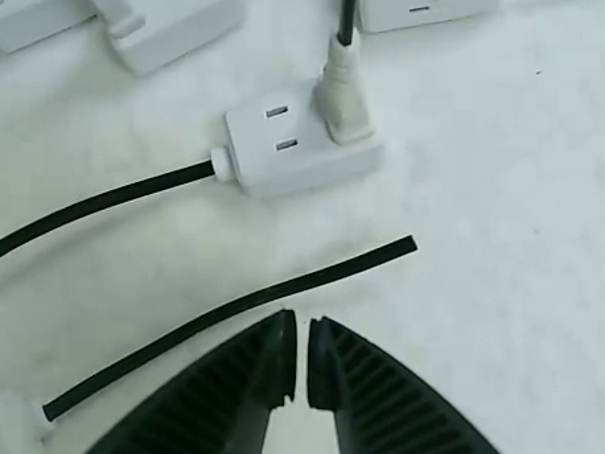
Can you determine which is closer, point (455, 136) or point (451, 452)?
point (451, 452)

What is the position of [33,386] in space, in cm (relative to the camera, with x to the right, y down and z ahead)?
(-9.1, 5.4, 20.4)

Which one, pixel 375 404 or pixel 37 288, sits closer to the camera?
pixel 375 404

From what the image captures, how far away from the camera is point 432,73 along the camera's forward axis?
0.687 feet

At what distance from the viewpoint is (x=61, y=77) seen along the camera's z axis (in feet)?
0.765

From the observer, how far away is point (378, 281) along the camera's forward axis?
0.636ft

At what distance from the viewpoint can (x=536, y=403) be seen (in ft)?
0.581

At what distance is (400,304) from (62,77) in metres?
0.153

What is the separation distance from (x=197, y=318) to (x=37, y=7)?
4.94 inches

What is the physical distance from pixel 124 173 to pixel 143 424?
139mm

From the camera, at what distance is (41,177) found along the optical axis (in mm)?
225

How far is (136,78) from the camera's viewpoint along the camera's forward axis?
225 millimetres

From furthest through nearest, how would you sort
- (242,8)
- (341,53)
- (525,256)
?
(242,8) → (525,256) → (341,53)

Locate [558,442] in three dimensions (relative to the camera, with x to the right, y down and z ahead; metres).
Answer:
(0.075, 0.064, 0.174)

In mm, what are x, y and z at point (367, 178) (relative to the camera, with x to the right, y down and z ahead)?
(22, -16, 203)

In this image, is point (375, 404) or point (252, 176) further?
point (252, 176)

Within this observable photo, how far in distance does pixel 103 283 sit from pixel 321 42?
11.5cm

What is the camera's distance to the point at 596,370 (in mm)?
177

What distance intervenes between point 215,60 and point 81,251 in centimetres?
8.4

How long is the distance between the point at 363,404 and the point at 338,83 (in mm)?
91

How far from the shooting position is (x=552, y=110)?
199 mm

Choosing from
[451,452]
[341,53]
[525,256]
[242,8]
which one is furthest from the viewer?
[242,8]

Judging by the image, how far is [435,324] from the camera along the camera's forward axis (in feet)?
0.616
